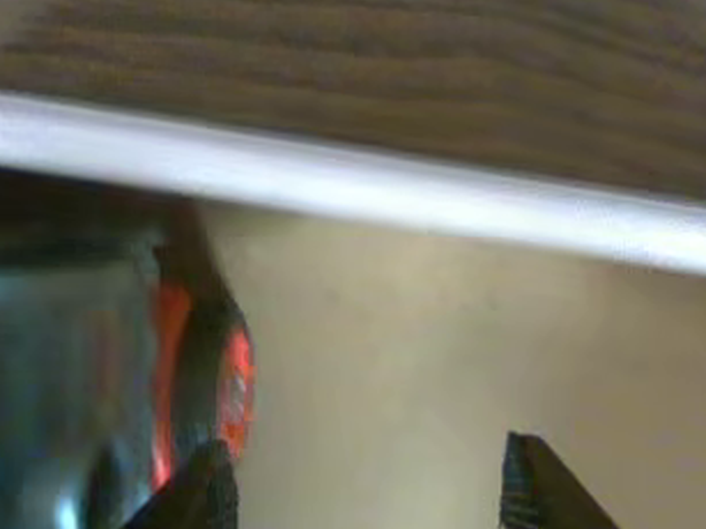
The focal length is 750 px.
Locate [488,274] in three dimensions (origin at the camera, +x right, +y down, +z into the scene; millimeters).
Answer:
(26, 2, 145)

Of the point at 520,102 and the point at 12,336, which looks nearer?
the point at 12,336

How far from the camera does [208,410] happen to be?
0.404ft

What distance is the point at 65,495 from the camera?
0.302ft

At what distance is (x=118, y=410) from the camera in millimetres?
99

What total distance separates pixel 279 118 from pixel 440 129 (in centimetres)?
3.1

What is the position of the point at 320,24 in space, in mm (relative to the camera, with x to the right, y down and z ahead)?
(-6, -46, 141)

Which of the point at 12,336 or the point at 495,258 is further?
the point at 495,258

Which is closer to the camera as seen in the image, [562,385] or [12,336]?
[12,336]

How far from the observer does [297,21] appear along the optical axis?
0.14 meters

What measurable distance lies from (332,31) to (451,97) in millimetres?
26

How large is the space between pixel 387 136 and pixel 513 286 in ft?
0.12

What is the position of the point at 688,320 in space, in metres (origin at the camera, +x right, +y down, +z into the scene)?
(0.065, 0.011, 0.146)

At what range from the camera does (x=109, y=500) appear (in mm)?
97

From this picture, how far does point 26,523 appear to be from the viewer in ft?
0.29

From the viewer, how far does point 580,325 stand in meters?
0.15

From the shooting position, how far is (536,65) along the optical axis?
14.0 cm

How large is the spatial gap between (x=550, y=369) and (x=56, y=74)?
0.11 meters

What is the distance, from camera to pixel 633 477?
0.500 ft

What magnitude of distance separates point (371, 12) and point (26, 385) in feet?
0.30

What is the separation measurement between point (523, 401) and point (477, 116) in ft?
0.19
